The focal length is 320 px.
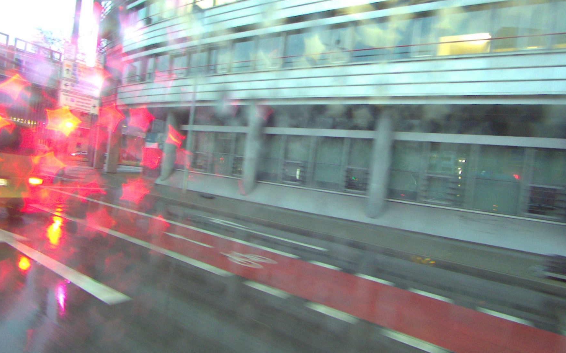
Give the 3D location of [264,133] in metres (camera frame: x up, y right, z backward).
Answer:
(1.93, -0.85, -14.99)

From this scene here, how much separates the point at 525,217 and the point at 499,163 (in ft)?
6.05

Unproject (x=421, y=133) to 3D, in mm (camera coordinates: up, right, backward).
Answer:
(1488, 5005, -11425)

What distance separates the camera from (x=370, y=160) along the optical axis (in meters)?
12.7

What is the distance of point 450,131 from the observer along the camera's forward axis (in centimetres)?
1118

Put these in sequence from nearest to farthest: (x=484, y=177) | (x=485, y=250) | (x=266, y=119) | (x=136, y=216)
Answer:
1. (x=136, y=216)
2. (x=485, y=250)
3. (x=484, y=177)
4. (x=266, y=119)

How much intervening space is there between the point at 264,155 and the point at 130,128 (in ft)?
38.6

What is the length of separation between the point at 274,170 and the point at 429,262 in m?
8.55

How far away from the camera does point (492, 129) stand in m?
10.6

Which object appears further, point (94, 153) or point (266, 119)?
point (94, 153)

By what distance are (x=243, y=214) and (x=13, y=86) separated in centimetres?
1670

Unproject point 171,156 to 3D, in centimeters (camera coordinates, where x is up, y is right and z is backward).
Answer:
(107, -628, -1799)

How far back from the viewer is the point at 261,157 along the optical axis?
50.2 ft

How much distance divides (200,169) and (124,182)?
234 inches

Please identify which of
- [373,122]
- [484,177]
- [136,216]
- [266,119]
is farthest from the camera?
[266,119]

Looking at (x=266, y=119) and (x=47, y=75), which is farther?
(x=47, y=75)

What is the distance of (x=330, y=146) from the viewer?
13689 mm

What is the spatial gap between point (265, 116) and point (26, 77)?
14469 mm

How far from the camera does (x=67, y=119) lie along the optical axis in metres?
20.1

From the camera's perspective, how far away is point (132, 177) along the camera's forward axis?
22226 mm

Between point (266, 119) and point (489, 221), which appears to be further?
point (266, 119)

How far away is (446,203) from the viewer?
1111 centimetres

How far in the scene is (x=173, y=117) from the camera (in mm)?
17992
